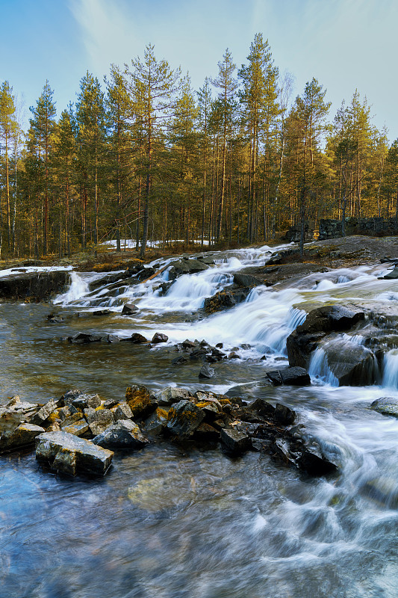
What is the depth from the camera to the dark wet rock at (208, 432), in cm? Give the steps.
Edges: (193, 435), (220, 435)
Physical size across the view ≈ 37.9 cm
Apparent size = 220 − 193 = 27 px
Focal length ≈ 330 px
Depth = focal length × physical size / apparent size = 330 × 37.9 / 27 = 463.2 cm
